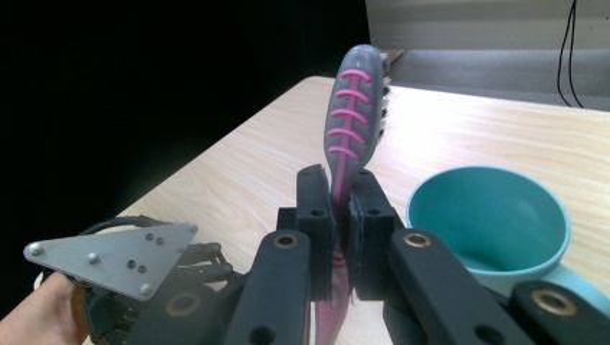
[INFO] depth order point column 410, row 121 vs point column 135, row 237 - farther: point column 410, row 121
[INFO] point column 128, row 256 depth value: 0.20 metres
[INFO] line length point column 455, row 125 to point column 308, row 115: 0.25 metres
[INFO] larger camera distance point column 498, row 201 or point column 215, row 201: point column 215, row 201
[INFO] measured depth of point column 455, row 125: 0.42 metres
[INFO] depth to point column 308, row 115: 0.56 metres
